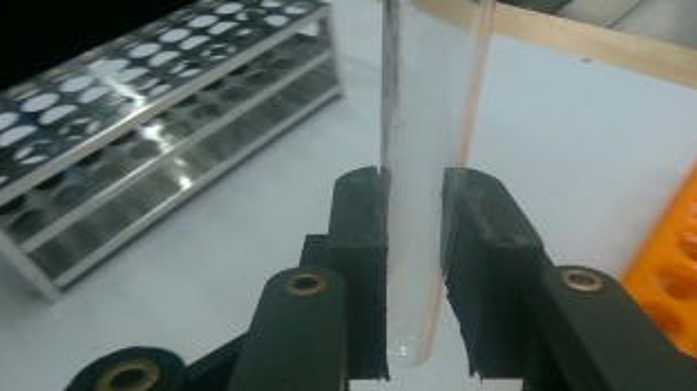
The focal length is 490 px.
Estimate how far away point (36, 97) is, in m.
0.279
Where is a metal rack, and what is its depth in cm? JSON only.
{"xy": [65, 161], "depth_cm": 24.0}
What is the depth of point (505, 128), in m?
0.340
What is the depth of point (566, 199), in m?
0.287
